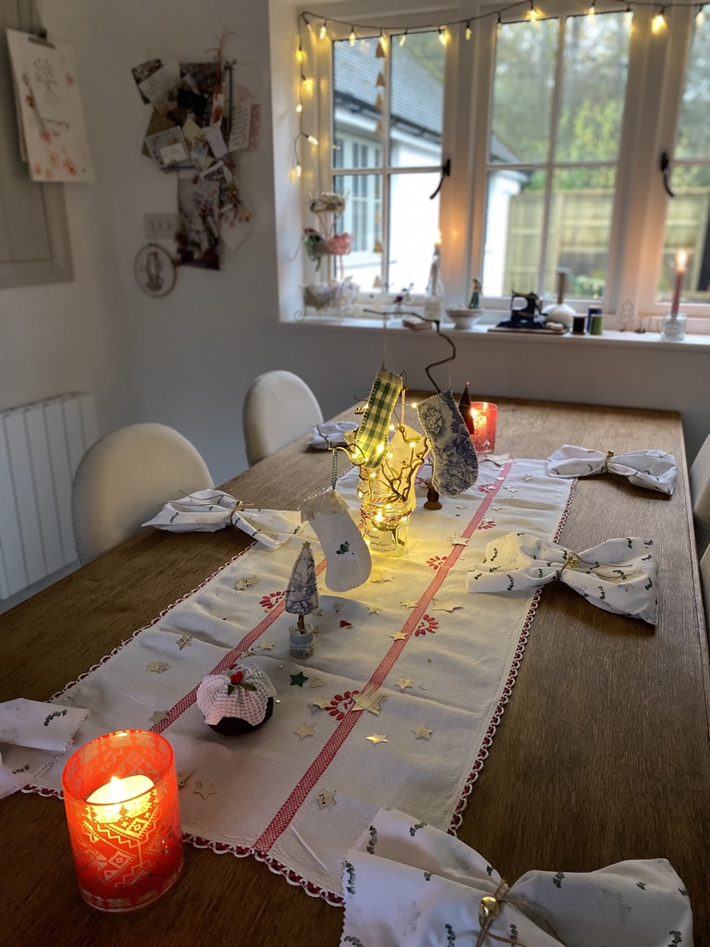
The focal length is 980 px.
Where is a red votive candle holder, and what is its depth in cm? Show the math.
Location: (124, 819)
Opposite edges: (122, 731), (126, 910)
Apparent size = sqrt((126 - 122)^2 + (910 - 731)^2) = 179 px
Actual size ≈ 13.8 cm
Depth = focal length * actual size / apparent size = 980 * 13.8 / 179 = 75.6 cm
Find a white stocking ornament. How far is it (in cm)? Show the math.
Location: (338, 541)
Opposite edges: (320, 494), (355, 587)
Apparent size = sqrt((355 - 320)^2 + (587 - 494)^2) = 99 px
Actual size ≈ 10.6 cm
Depth = focal length * actual size / apparent size = 980 * 10.6 / 99 = 104.9 cm
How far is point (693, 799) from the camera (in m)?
0.83
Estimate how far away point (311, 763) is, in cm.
85.8
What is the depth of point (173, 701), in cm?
92.9
